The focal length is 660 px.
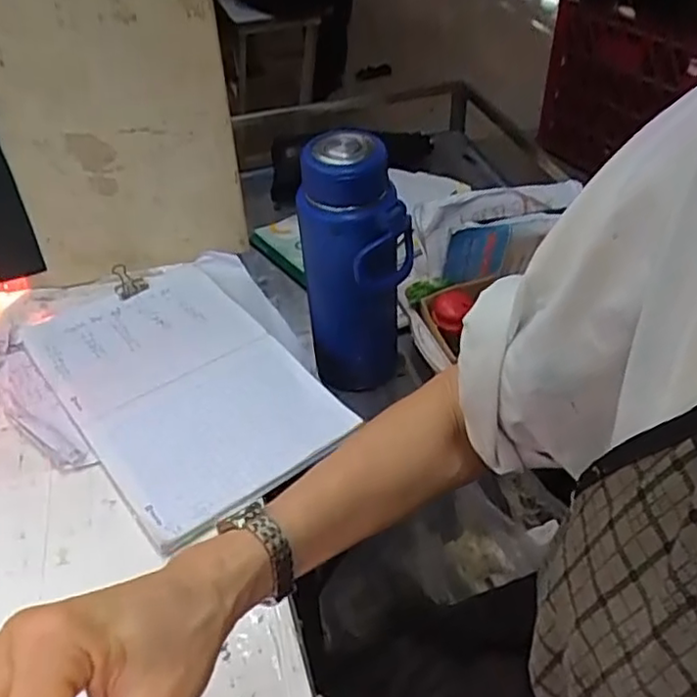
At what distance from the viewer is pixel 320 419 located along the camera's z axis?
610 mm

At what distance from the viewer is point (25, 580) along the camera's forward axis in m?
0.501

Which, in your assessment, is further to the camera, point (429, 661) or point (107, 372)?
point (107, 372)

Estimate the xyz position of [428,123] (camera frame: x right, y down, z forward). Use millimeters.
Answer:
(140, -395, 1163)

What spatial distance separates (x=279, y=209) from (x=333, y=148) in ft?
1.569

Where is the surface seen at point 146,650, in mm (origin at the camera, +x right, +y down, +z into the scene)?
(-79, 118, 258)

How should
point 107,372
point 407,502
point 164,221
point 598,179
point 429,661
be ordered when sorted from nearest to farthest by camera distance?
point 598,179, point 407,502, point 429,661, point 107,372, point 164,221

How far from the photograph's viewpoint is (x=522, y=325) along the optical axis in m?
0.361

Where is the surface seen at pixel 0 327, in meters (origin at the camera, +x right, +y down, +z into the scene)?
(-0.363, -0.022, 0.691)

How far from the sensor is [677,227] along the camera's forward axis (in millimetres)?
251

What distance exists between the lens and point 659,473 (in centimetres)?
25.2

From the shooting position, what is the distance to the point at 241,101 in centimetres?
223.2

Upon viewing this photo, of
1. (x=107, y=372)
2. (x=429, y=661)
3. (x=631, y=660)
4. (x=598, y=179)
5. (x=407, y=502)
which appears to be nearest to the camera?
(x=631, y=660)

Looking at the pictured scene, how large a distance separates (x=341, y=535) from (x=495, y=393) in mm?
119

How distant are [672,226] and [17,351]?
614mm

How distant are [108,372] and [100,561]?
0.200 meters

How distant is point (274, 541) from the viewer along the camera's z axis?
1.066ft

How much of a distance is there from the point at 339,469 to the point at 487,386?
0.319 ft

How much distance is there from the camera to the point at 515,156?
1.235m

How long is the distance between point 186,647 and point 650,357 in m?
0.222

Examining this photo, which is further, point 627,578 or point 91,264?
point 91,264

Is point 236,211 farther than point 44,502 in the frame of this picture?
Yes

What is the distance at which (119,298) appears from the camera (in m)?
0.723
